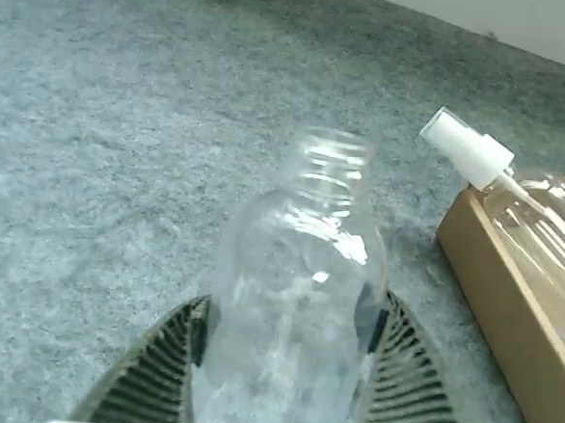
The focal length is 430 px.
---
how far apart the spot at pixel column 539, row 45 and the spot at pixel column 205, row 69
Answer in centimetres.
about 29.0 cm
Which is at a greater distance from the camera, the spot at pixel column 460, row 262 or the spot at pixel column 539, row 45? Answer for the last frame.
the spot at pixel column 539, row 45
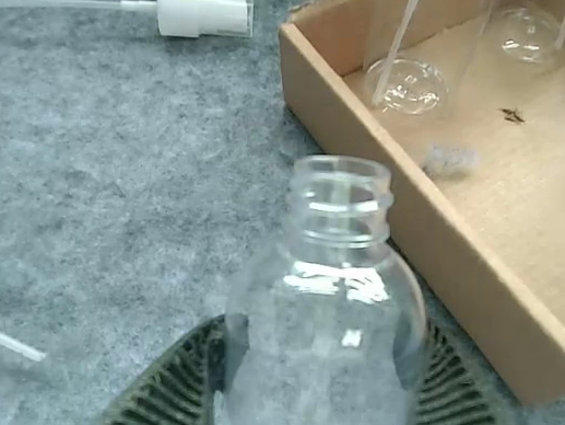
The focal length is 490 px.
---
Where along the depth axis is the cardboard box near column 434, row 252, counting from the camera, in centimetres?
about 15.6 cm
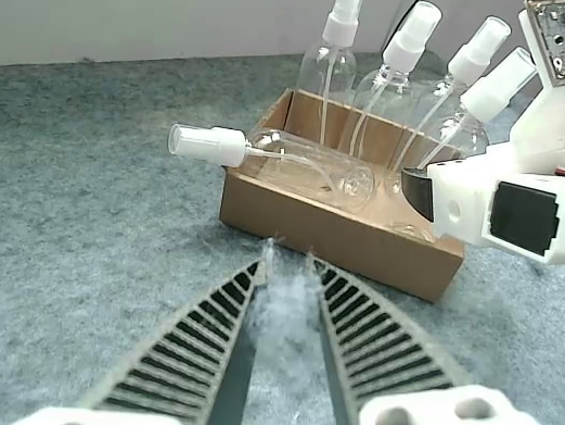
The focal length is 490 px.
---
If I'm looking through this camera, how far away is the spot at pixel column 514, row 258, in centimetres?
about 37.0 cm
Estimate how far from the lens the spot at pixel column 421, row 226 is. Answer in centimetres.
about 37.2 cm
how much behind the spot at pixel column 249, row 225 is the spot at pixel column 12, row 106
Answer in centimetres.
about 6.0 cm
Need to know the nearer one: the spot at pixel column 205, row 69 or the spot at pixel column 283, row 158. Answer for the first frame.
the spot at pixel column 283, row 158
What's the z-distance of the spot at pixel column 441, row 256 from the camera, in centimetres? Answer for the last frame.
about 28.9 cm
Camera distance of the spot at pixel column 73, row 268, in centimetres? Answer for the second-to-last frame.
about 18.2 cm
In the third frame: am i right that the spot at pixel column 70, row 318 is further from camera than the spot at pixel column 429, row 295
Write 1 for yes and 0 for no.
0
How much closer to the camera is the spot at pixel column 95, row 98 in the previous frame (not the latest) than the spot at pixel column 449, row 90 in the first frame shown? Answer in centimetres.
12.0 cm
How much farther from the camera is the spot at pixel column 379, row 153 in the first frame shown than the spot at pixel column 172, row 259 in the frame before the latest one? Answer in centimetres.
10.6 cm
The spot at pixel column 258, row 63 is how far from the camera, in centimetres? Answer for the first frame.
about 33.3 cm
